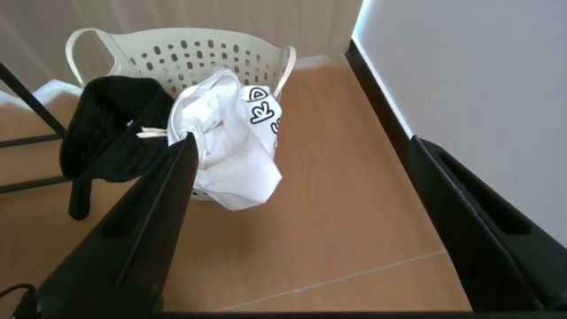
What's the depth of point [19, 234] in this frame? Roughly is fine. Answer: 0.74 m
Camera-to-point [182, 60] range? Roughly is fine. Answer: 0.77 m
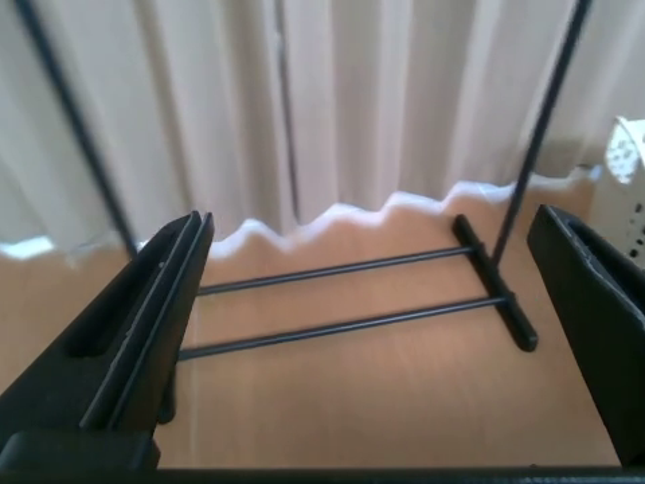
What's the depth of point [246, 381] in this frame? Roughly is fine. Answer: 0.88 m
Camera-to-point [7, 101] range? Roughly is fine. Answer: 0.89 m
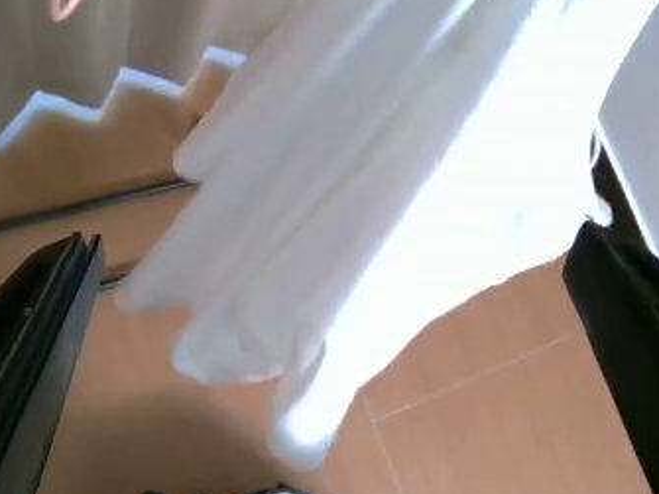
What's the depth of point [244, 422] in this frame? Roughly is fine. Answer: 1.23 m
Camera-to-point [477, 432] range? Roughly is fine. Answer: 1.43 m
